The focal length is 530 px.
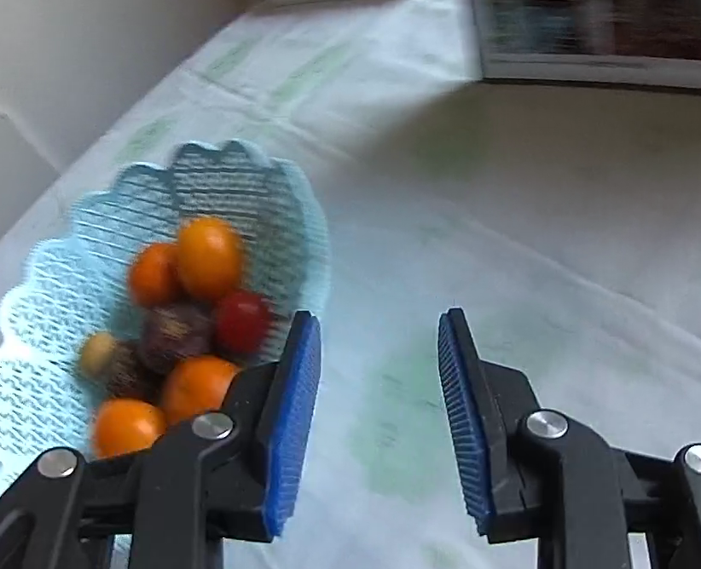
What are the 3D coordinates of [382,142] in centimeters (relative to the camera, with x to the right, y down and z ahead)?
(1.9, -8.3, 30.0)

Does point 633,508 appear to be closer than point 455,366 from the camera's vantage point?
Yes

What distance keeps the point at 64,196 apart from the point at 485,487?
1.536 feet

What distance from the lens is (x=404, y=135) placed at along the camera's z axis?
297 millimetres

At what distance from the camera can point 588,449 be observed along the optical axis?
0.236 ft

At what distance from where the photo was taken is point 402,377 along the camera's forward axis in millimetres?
217

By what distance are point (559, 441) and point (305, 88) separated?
0.342 meters

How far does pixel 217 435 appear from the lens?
0.080m

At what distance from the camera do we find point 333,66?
0.365m

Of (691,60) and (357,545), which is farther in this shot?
(691,60)

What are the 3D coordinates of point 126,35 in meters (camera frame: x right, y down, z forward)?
(-0.347, -0.361, 0.674)

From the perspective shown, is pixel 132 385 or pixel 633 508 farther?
pixel 132 385

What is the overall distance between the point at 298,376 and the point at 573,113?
23.0cm

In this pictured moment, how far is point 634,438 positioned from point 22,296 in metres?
0.321

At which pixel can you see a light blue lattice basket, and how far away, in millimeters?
(41,362), 269 millimeters

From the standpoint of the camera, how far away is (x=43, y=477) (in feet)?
0.221

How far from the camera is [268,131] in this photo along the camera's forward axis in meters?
0.352

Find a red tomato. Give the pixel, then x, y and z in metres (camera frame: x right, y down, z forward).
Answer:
[244,323], at (-0.047, 0.018, 0.231)

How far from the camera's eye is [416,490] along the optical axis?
18.8cm
